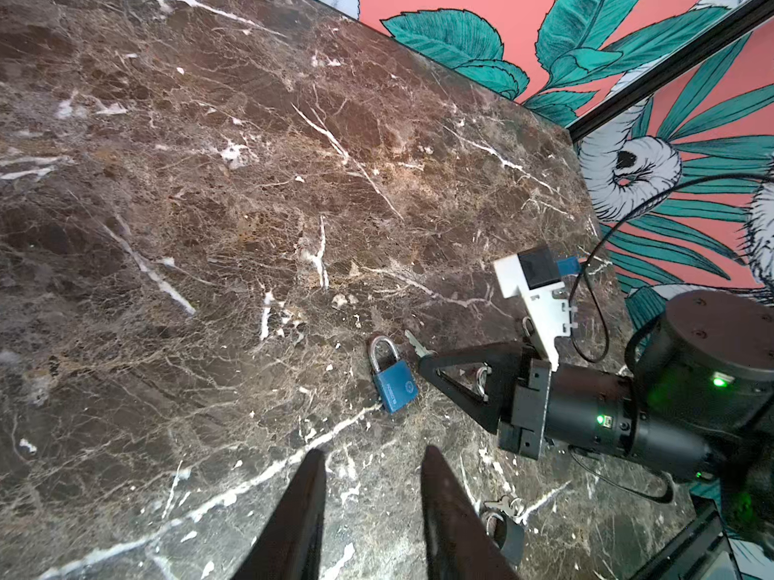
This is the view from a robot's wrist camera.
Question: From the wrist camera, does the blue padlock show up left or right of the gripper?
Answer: Right

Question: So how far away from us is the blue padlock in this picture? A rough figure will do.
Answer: About 31 cm

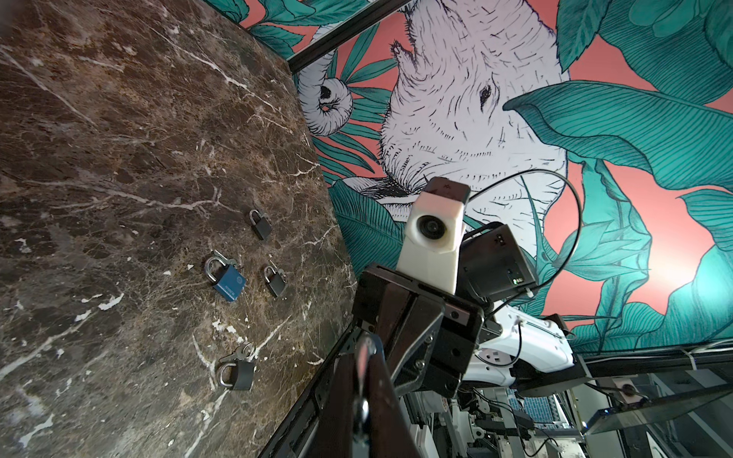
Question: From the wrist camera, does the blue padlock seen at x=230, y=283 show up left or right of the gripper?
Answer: Left

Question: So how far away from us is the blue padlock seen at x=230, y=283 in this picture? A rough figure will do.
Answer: About 36 cm

